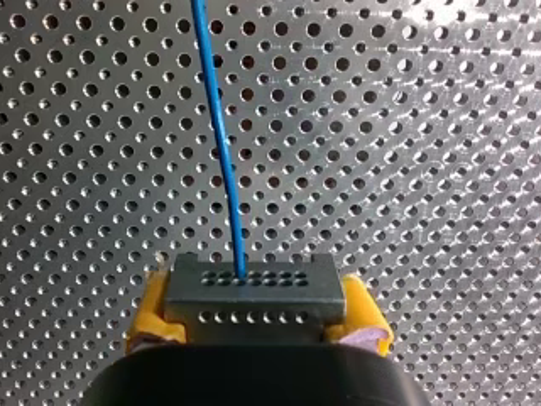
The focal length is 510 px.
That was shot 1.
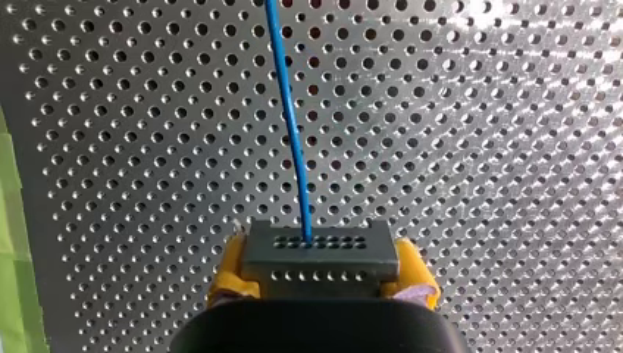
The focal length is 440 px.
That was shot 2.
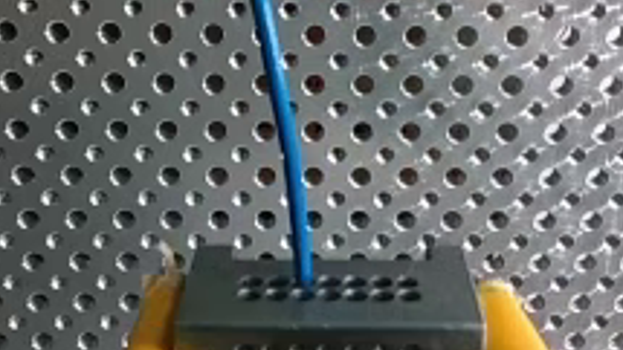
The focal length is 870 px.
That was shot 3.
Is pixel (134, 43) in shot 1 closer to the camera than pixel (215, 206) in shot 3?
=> Yes.
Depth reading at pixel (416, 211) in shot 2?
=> 37.5 cm.
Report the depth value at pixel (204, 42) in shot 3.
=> 34.4 cm.
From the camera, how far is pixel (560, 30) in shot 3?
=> 34.5 cm.
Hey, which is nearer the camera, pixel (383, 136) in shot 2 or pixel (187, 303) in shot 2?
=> Pixel (383, 136) in shot 2.
